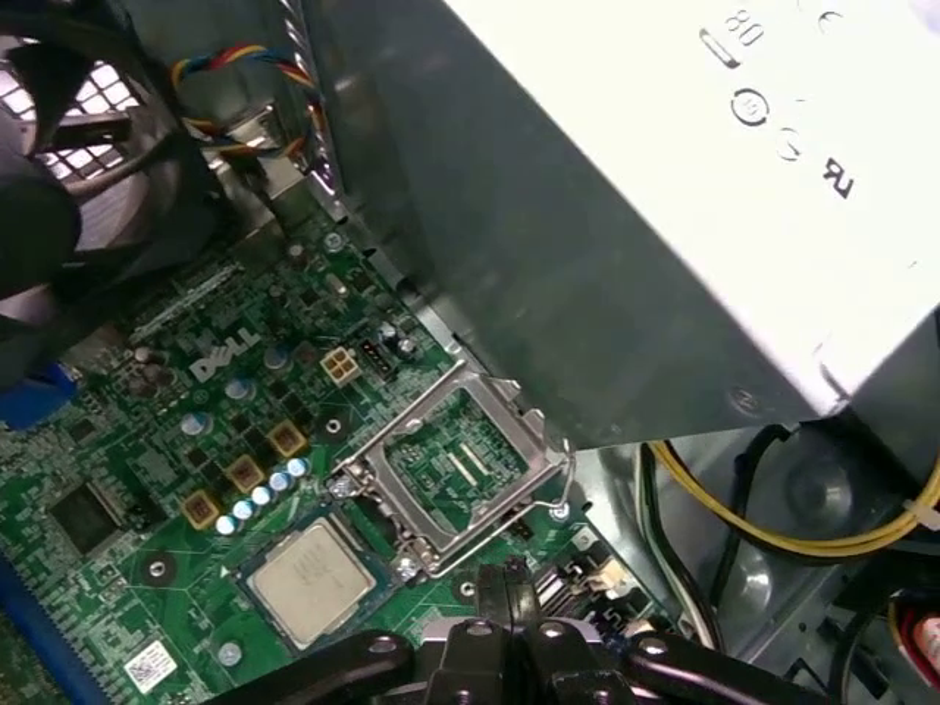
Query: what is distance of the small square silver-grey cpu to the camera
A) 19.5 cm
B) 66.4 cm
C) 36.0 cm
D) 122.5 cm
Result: A
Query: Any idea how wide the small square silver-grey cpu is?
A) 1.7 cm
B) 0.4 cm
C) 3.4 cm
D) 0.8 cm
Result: C
